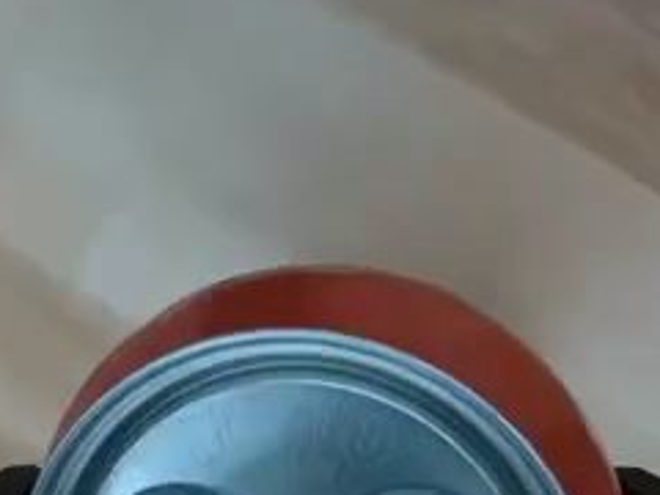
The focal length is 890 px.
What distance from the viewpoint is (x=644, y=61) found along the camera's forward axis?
17.8 cm

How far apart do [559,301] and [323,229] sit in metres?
0.051

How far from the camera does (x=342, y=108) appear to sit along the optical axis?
190mm

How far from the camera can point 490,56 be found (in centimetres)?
18.3

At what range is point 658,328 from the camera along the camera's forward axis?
7.24 inches

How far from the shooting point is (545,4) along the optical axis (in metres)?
0.180

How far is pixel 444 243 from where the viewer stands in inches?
7.47

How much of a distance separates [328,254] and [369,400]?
0.115 m

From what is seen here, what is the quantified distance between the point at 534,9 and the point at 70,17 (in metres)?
0.098

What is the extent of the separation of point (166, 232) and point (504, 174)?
0.074 metres

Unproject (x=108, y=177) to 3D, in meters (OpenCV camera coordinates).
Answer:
(-0.051, -0.016, 0.202)

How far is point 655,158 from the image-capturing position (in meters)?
0.180

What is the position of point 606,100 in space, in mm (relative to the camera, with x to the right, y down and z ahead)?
(52, -27, 180)

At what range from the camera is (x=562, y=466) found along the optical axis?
8.2 cm

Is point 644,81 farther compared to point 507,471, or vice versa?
point 644,81

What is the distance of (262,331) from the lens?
0.081m

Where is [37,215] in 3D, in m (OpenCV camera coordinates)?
(-0.069, -0.007, 0.207)

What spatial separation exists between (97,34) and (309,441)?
0.142 metres

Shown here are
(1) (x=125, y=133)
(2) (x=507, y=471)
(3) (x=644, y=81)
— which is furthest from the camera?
(1) (x=125, y=133)

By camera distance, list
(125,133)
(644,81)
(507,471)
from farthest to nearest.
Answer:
(125,133) > (644,81) > (507,471)

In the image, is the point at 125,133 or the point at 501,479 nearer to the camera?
the point at 501,479

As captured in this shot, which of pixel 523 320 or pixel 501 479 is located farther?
pixel 523 320
